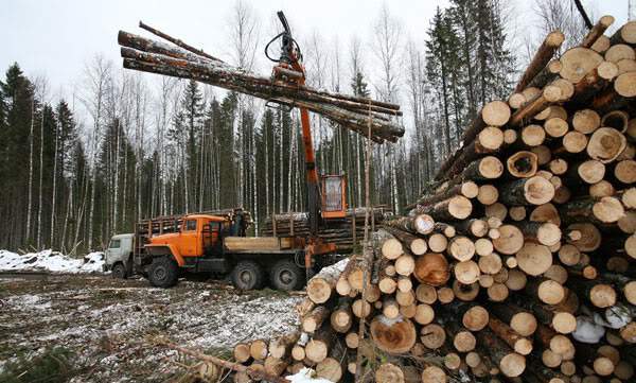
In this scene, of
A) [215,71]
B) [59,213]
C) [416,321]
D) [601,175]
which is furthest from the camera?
[59,213]

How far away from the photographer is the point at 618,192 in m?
2.52

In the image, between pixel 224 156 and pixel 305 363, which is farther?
pixel 224 156

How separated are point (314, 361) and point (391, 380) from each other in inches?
27.3

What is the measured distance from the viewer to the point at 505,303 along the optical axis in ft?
9.95

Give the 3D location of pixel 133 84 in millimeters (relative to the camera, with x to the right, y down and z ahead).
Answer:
(-13811, -7994, 24656)

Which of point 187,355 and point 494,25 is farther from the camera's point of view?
point 494,25

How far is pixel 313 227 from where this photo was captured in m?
8.73

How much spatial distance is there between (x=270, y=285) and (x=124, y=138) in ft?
67.1

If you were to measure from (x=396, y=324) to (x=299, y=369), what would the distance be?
1.02 metres

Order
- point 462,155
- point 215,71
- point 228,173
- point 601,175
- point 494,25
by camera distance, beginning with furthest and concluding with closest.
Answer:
point 228,173
point 494,25
point 215,71
point 462,155
point 601,175

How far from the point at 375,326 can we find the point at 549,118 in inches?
90.1

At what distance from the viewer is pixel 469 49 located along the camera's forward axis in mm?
17938

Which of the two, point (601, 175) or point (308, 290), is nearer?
point (601, 175)

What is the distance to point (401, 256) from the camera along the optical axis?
9.51 feet

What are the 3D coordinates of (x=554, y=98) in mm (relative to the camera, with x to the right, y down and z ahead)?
(1791, -705, 2496)

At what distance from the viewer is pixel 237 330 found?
5.58 meters

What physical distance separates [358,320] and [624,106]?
2903mm

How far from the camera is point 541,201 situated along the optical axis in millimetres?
2533

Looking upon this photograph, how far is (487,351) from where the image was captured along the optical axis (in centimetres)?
297

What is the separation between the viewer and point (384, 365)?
2.75m

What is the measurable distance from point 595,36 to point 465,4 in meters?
19.0

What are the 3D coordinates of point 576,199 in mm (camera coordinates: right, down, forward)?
(2148, 71, 2748)
